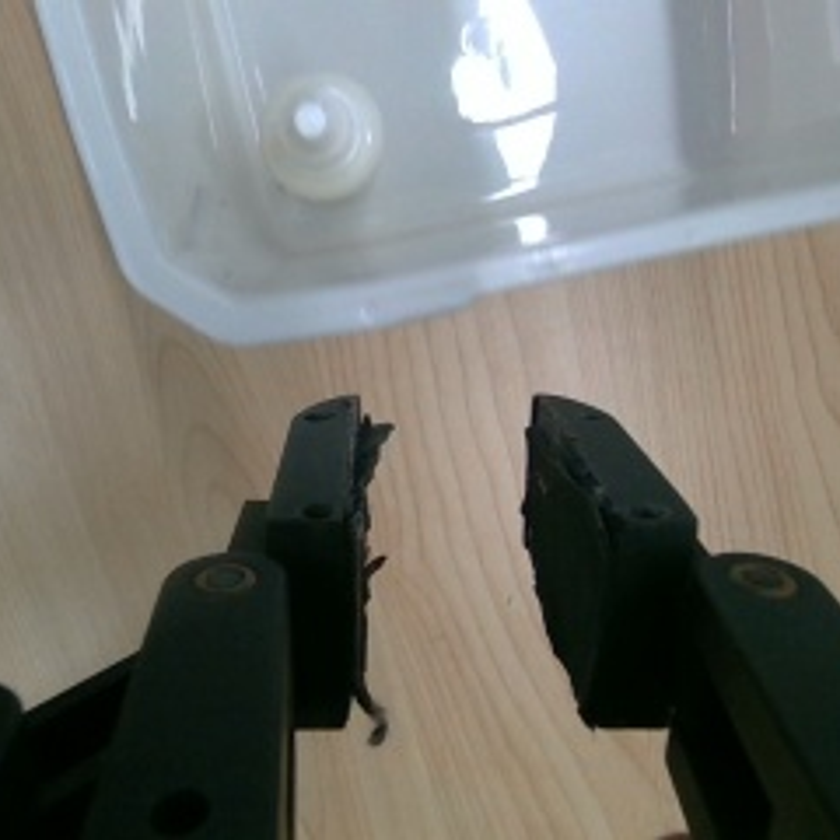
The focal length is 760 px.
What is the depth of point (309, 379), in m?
0.251
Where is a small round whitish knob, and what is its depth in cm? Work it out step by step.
Position in the image: (323, 145)
Endpoints: (322, 75), (322, 201)
Size in pixels = 201 - 75 = 126 px
True size ≈ 3.7 cm
Distance = focal length × true size / size in pixels = 760 × 3.7 / 126 = 22.3 cm
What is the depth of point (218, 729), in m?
0.053
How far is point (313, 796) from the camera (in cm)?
29.0
